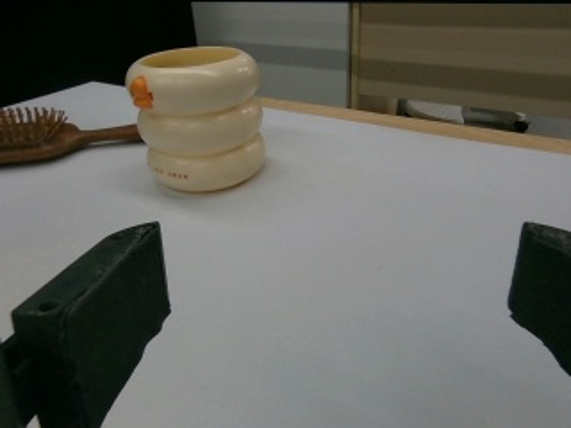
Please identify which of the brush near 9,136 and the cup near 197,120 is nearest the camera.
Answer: the cup
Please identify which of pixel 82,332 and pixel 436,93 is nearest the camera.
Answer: pixel 82,332
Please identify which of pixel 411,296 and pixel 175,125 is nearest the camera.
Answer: pixel 411,296
